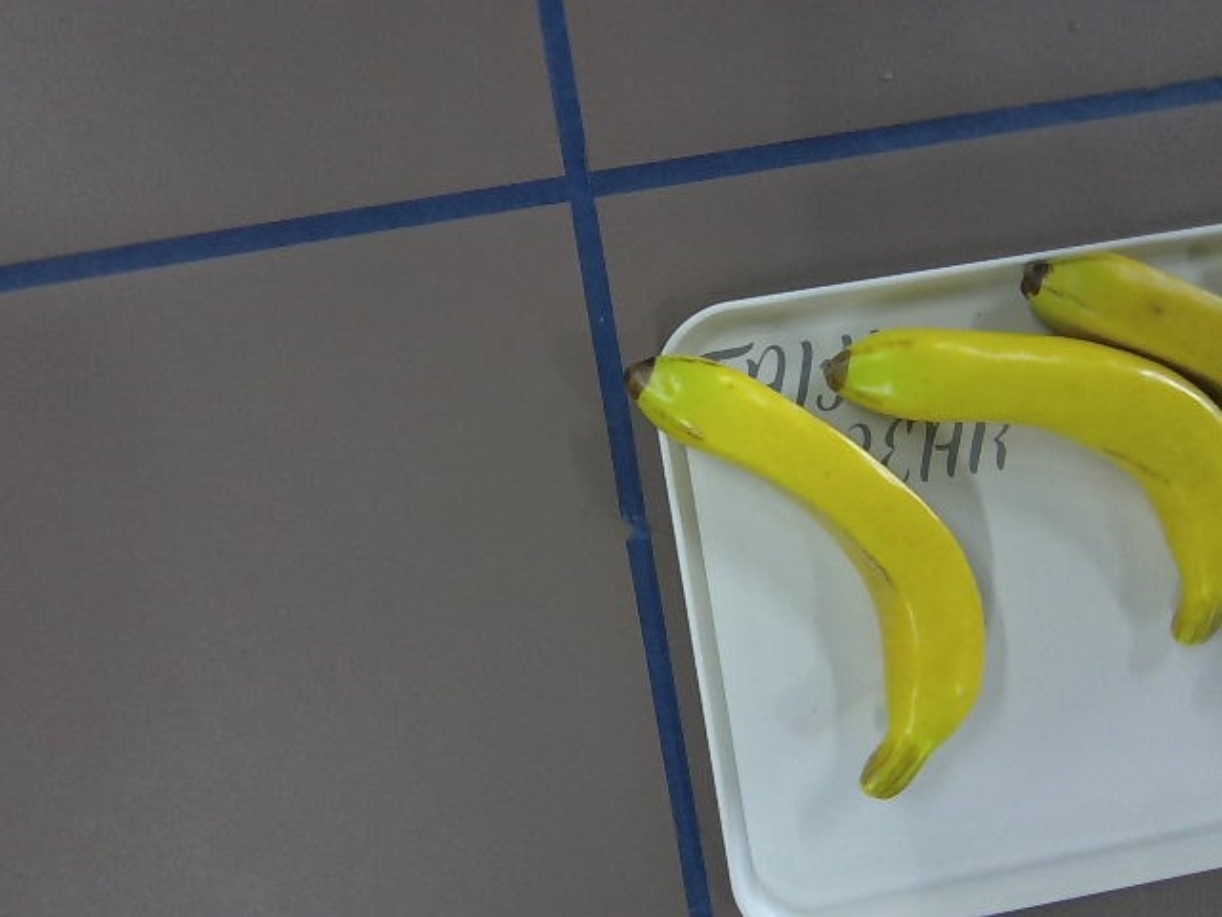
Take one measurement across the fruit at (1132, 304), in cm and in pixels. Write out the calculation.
Actual size ~ 3.1 cm
Endpoints: (1116, 345), (1147, 267)
Size in the image = sqrt((1147 - 1116)**2 + (345 - 267)**2) = 84 px
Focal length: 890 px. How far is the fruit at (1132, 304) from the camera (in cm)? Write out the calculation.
Depth = focal length * actual size / size in the image = 890 * 3.1 / 84 = 32.8 cm
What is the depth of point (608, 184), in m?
0.348
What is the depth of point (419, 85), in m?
0.341
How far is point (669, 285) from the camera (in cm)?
35.3
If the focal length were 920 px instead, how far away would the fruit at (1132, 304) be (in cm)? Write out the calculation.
Depth = focal length * actual size / size in the image = 920 * 3.1 / 84 = 34.0 cm
